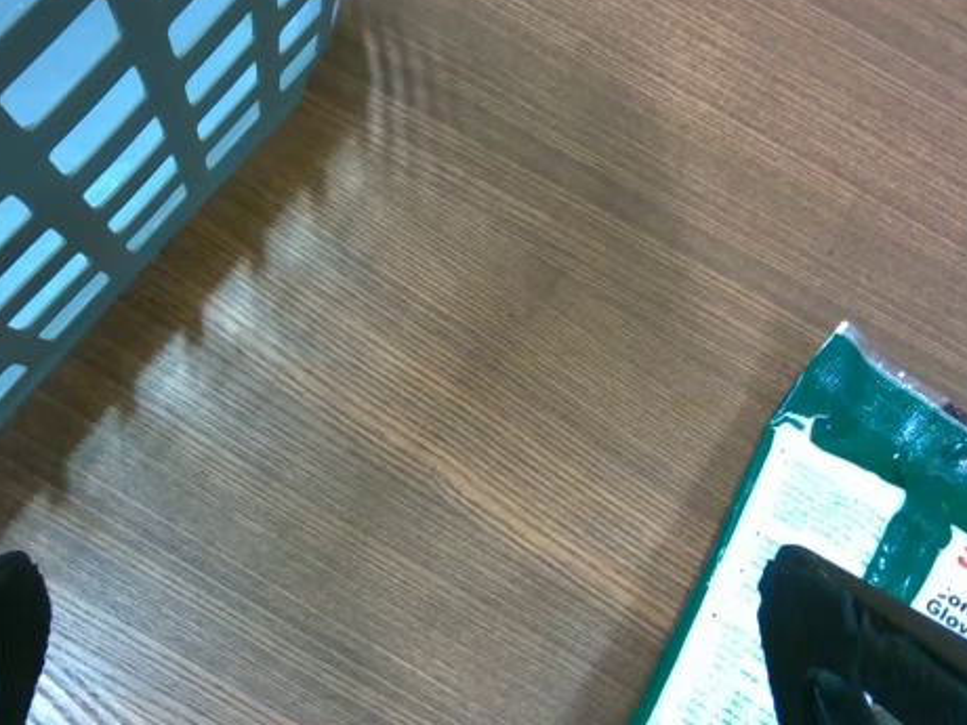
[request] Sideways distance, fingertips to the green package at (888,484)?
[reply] Should be 0.183 m to the right.
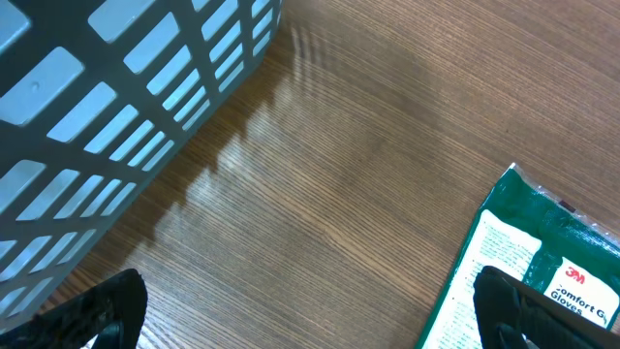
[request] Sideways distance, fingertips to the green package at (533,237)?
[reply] Should be 0.183 m to the right.
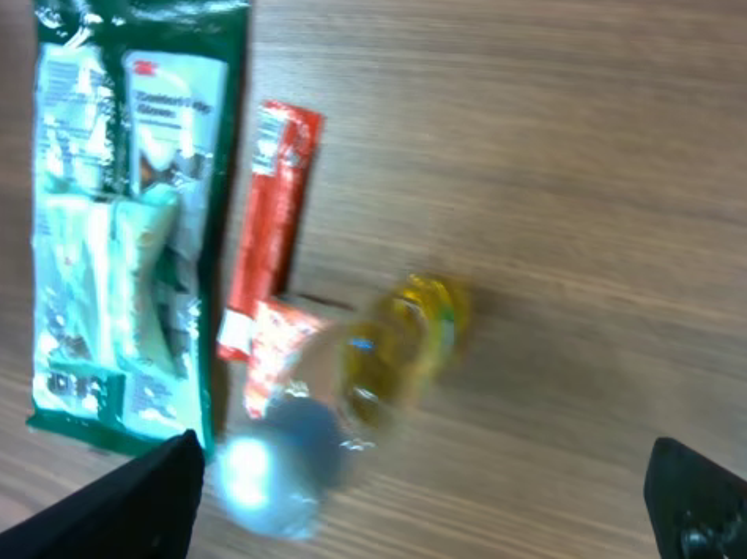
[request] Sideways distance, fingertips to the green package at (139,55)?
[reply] Should be 0.162 m to the left.
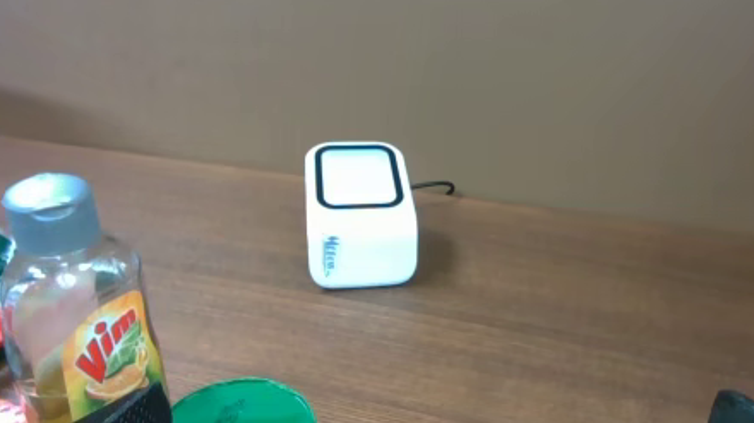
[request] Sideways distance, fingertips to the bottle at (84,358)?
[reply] Should be 0.154 m to the left.
